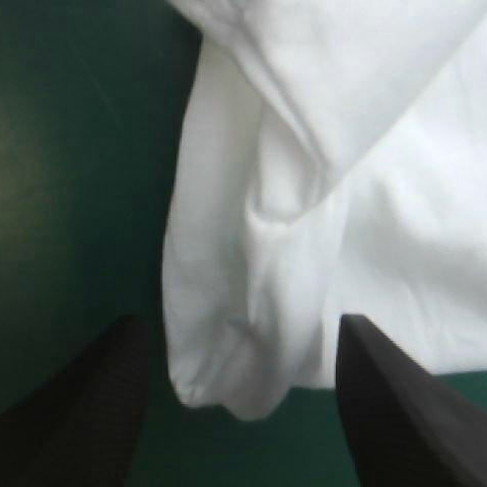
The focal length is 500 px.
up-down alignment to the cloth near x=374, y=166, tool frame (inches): 1.5 up
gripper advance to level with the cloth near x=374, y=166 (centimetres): 2.6
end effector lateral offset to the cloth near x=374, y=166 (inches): 1.3 right
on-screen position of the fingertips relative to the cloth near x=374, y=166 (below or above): below
